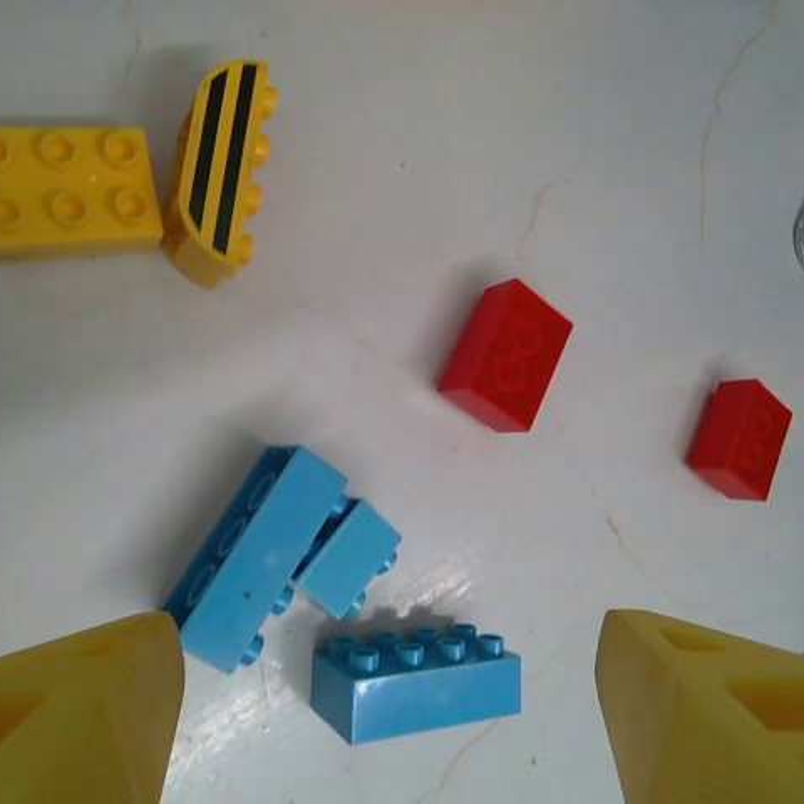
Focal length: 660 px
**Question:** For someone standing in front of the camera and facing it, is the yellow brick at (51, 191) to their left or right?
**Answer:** Right

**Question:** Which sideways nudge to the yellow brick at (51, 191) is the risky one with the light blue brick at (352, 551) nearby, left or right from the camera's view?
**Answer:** Right

